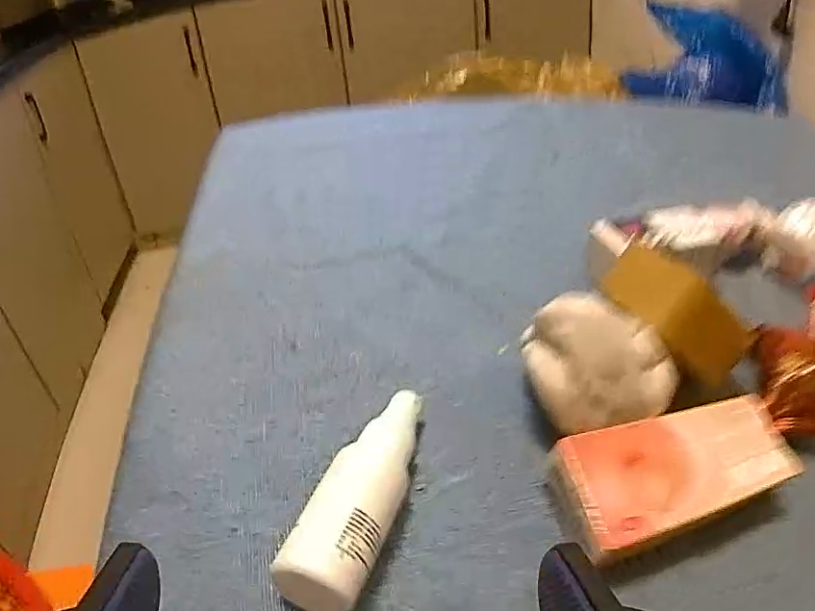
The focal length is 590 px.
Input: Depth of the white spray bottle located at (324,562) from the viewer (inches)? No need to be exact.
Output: 7 in
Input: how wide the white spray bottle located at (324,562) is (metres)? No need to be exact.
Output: 0.03 m
